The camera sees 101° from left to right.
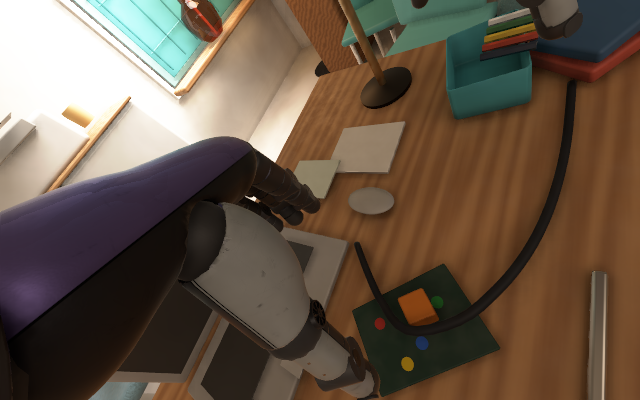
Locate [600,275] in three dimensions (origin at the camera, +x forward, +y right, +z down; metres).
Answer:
(0.394, 0.417, 0.112)

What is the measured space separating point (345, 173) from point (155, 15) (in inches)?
98.58

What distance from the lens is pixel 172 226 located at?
10.4 centimetres

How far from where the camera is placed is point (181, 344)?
69.9 cm

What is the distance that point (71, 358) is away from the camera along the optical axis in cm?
7.1

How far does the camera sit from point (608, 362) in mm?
359

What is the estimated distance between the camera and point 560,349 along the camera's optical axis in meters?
0.389

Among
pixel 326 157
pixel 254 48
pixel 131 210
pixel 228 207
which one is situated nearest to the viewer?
pixel 131 210

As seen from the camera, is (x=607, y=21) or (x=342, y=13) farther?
(x=342, y=13)

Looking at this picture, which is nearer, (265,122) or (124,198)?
(124,198)

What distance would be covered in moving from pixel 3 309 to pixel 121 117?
2139mm

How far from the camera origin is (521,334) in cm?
41.9

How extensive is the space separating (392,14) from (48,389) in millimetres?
2105

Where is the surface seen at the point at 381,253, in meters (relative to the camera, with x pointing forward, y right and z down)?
(0.618, 0.144, 0.125)

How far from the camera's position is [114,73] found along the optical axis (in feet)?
6.823

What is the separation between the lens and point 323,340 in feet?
0.542

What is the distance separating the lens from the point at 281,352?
150 millimetres

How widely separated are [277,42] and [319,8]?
48.18 inches

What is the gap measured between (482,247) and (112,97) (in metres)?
2.657

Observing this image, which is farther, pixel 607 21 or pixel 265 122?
pixel 265 122

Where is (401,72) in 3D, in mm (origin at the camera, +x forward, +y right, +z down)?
(884, 272, -426)

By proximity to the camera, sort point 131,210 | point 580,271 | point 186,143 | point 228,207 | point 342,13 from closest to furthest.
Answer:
point 131,210
point 228,207
point 580,271
point 186,143
point 342,13
